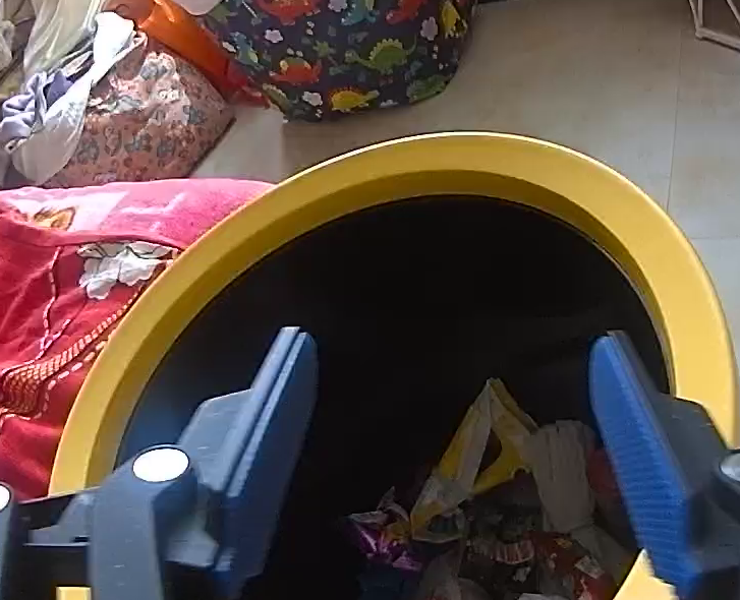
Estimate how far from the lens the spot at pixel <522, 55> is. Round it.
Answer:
122 centimetres
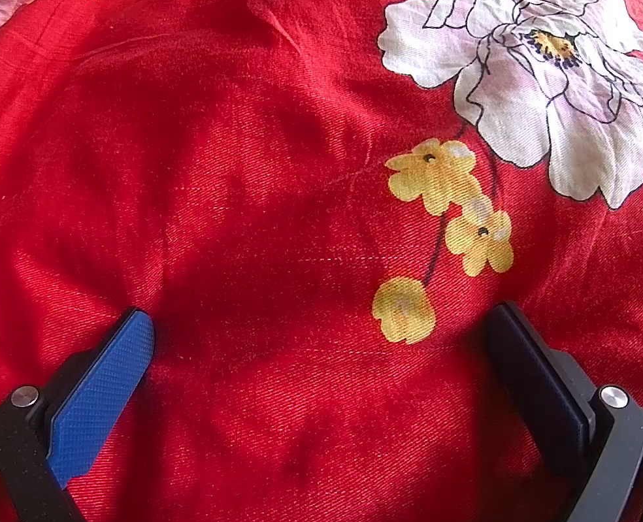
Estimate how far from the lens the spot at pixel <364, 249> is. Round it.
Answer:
11 centimetres
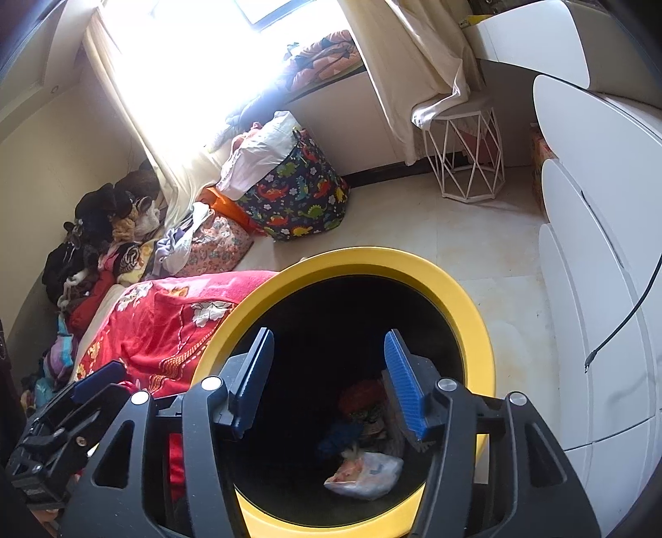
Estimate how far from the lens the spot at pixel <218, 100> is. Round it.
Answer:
147 centimetres
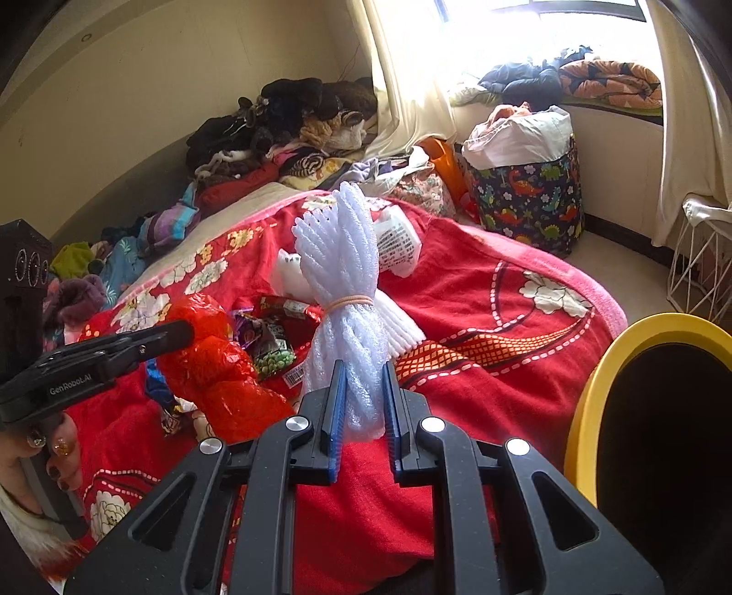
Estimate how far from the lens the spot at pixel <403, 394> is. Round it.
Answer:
10 centimetres
